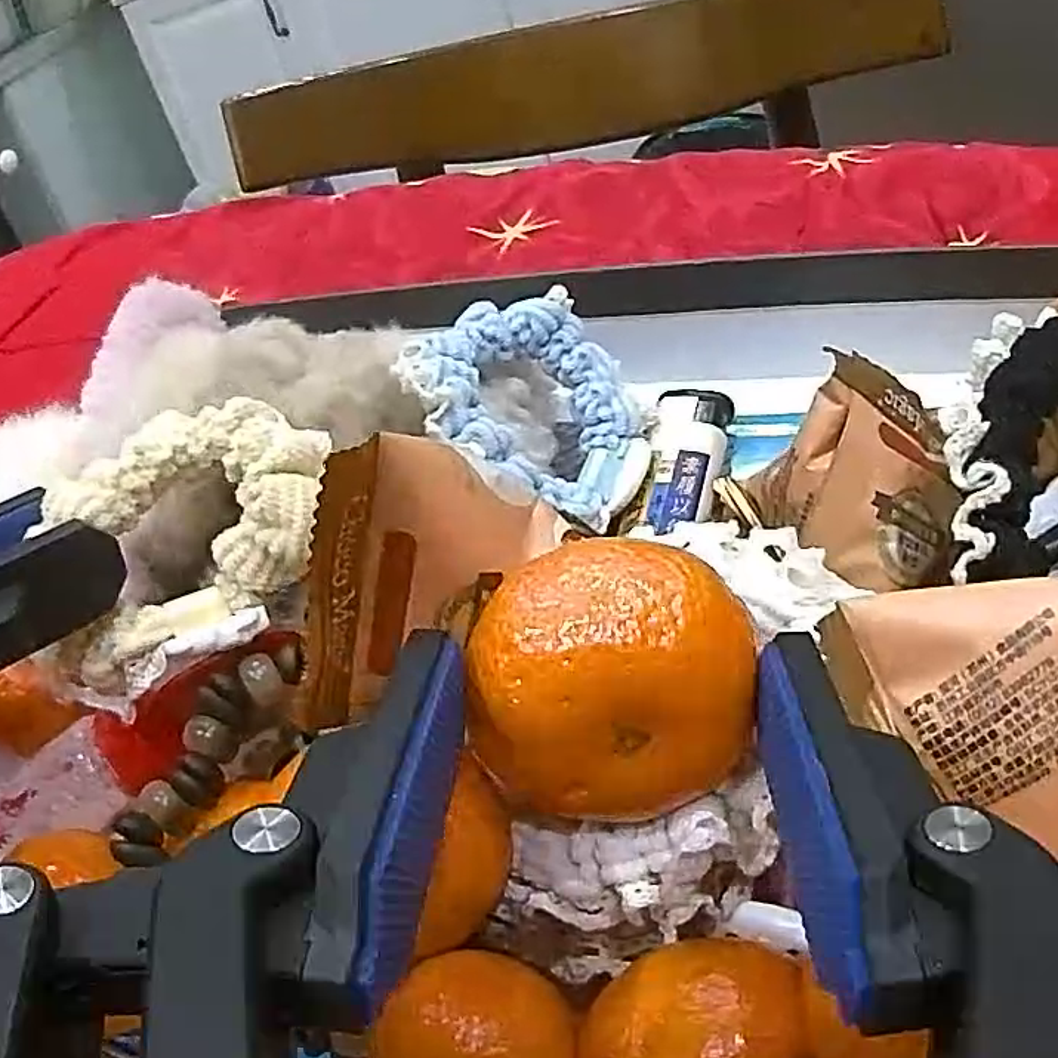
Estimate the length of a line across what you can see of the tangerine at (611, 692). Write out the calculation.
Physical size ≈ 3.9 cm
Edges: (611, 539), (611, 817)
Apparent size = 817 − 539 = 278 px
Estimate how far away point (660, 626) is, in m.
0.115
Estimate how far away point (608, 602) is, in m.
0.118
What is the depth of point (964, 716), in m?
0.111
